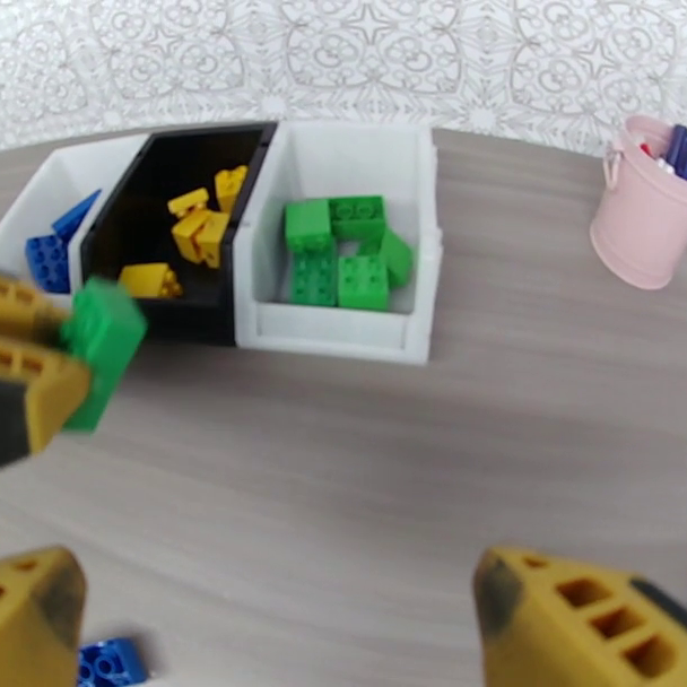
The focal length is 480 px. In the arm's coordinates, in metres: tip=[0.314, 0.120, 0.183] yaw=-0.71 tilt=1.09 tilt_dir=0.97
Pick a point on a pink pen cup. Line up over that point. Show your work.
Pink pen cup: pixel (650, 212)
Going straight down, the gripper lands at: (348, 608)
Error right in the picture ≈ 0.252 m
Error up in the picture ≈ 0.210 m
Picture right, in the arm's axes = (cos(yaw), sin(yaw)) = (cos(-0.71), sin(-0.71)) = (0.758, -0.652)
Picture up, in the arm's axes = (-sin(yaw), cos(yaw)) = (0.652, 0.758)
Move = error right × picture right + error up × picture up = 0.252 × (0.758, -0.652) + 0.210 × (0.652, 0.758) = (0.328, -0.005) m
Target = tip + move = (0.314, 0.120) + (0.328, -0.005) = (0.642, 0.115) m
Distance to move = √(0.328² + (-0.005)²) = 0.328 m
Lined up already (within 0.02 m)? 0.328 ≥ 0.02, so no
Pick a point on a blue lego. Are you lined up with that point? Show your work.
Blue lego: pixel (107, 663)
Going straight down, the gripper lands at: (348, 608)
Error right in the picture ≈ -0.140 m
Error up in the picture ≈ -0.045 m
Picture right, in the arm's axes = (cos(yaw), sin(yaw)) = (cos(-0.71), sin(-0.71)) = (0.758, -0.652)
Picture up, in the arm's axes = (-sin(yaw), cos(yaw)) = (0.652, 0.758)
Move = error right × picture right + error up × picture up = -0.140 × (0.758, -0.652) + (-0.045) × (0.652, 0.758) = (-0.135, 0.057) m
Target = tip + move = (0.314, 0.120) + (-0.135, 0.057) = (0.179, 0.177) m
Distance to move = √((-0.135)² + 0.057²) = 0.147 m
Lined up (within 0.02 m)? 0.147 ≥ 0.02, so no
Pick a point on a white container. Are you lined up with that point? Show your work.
White container: pixel (314, 158)
Going straight down, the gripper lands at: (348, 608)
Error right in the picture ≈ 0.001 m
Error up in the picture ≈ 0.319 m
Picture right, in the arm's axes = (cos(yaw), sin(yaw)) = (cos(-0.71), sin(-0.71)) = (0.758, -0.652)
Picture up, in the arm's axes = (-sin(yaw), cos(yaw)) = (0.652, 0.758)
Move = error right × picture right + error up × picture up = 0.001 × (0.758, -0.652) + 0.319 × (0.652, 0.758) = (0.209, 0.241) m
Target = tip + move = (0.314, 0.120) + (0.209, 0.241) = (0.523, 0.361) m
Distance to move = √(0.209² + 0.241²) = 0.319 m
Lined up (within 0.02 m)? 0.319 ≥ 0.02, so no
